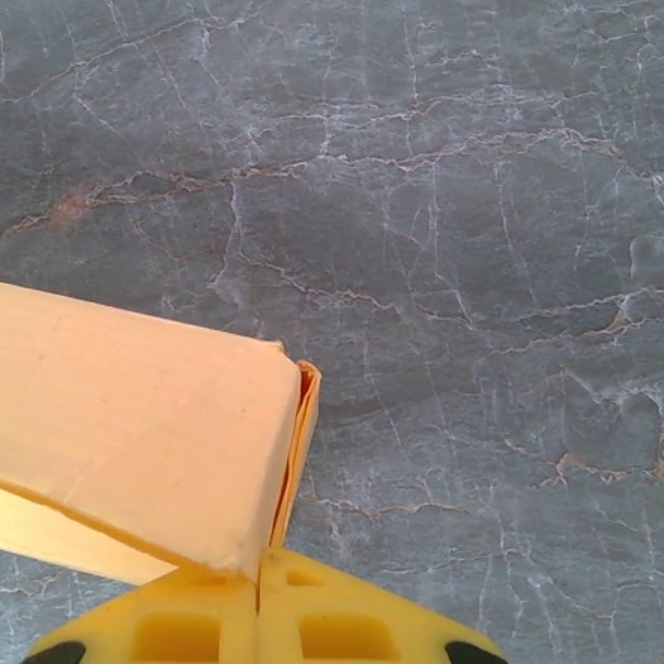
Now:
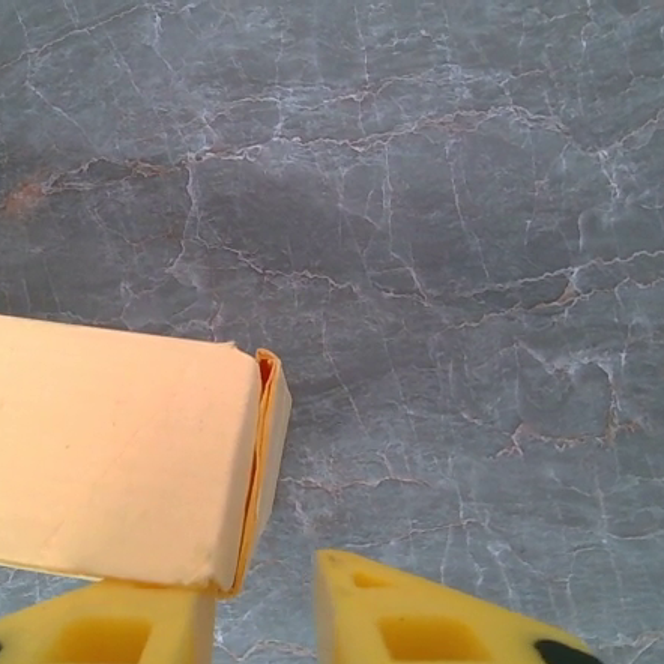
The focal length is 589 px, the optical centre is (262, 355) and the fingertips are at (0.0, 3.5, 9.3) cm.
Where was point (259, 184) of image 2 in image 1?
[303, 201]
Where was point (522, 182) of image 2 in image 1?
[572, 206]
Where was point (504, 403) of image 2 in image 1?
[548, 431]
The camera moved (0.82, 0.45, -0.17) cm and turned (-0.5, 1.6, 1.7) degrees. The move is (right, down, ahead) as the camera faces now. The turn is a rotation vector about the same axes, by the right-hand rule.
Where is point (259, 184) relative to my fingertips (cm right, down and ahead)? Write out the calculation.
Match in image 1: (303, 201)
Lens distortion: small
Without the rotation = (303, 201) rotated by (0.5, -1.6, -1.7) degrees = (282, 195)
Disparity in x = 282 - 259 = 23 px
Pixels from centre = 282 - 262 = 20 px
Depth = (focal length * move right - pixels from centre * move ahead) / disparity = (589 * 0.82 - 20 * (-0.17)) / 23 = (482.98 - (-3.4)) / 23 = 486.38 / 23 = 21.1 cm
Right of the camera = (x - centre x) * depth / focal length = (259 - 262) * 21.1 / 589 = -0.1 cm
Down from the camera = (y - centre y) * depth / focal length = (184 - 355) * 21.1 / 589 = -6.1 cm
Offset = (right, down, depth) - fingertips = (-0.1, -6.1, 21.1) - (0.0, 3.5, 9.3) = (-0.1, -9.6, 11.8) cm
Between the fingers? no
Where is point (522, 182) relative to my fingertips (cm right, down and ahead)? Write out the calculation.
Match in image 1: (572, 206)
Lens distortion: small
Without the rotation = (572, 206) rotated by (0.5, -1.6, -1.7) degrees = (547, 194)
Disparity in x = 547 - 522 = 25 px
Pixels from centre = 547 - 262 = 285 px
Depth = (focal length * move right - pixels from centre * move ahead) / disparity = (589 * 0.82 - 285 * (-0.17)) / 25 = (482.98 - (-48.45)) / 25 = 531.43 / 25 = 21.3 cm
Right of the camera = (x - centre x) * depth / focal length = (522 - 262) * 21.3 / 589 = 9.4 cm
Down from the camera = (y - centre y) * depth / focal length = (182 - 355) * 21.3 / 589 = -6.3 cm
Offset = (right, down, depth) - fingertips = (9.4, -6.3, 21.3) - (0.0, 3.5, 9.3) = (9.4, -9.8, 12.0) cm
Between the fingers? no
